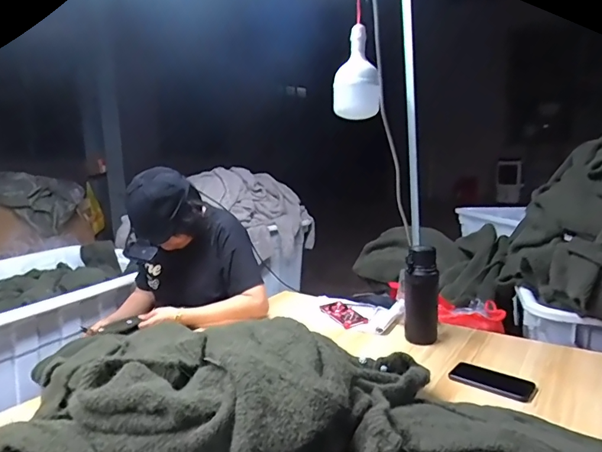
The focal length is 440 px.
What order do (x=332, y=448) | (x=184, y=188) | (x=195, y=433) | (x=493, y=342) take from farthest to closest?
(x=184, y=188)
(x=493, y=342)
(x=332, y=448)
(x=195, y=433)

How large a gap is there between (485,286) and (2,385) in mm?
1442

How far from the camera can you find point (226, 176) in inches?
92.01

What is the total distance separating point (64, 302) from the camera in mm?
1377

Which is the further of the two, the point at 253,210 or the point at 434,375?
the point at 253,210

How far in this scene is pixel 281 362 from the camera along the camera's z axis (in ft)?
2.23

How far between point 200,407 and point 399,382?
1.238 ft

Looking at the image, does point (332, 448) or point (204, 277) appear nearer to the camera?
point (332, 448)

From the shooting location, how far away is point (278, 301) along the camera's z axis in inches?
53.80

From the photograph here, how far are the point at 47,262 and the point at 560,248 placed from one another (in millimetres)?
1919

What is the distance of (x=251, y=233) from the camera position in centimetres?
224.2

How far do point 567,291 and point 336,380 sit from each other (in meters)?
0.74

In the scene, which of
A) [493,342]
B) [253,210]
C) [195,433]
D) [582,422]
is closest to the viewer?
[195,433]

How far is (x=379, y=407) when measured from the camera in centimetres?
68.8

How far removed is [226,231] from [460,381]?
0.75 m

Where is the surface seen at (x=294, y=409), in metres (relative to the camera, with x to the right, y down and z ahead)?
(-0.009, 0.255, 0.612)

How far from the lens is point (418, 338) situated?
1.10 metres

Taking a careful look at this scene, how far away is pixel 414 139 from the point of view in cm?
119.1

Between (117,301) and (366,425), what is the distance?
1.22 m

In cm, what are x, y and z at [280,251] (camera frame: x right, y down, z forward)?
(-10.9, 13.0, 227.7)

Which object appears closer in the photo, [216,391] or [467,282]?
[216,391]

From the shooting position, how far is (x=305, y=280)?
267.9cm

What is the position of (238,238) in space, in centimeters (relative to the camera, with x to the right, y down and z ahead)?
(-19.1, 3.7, 134.4)
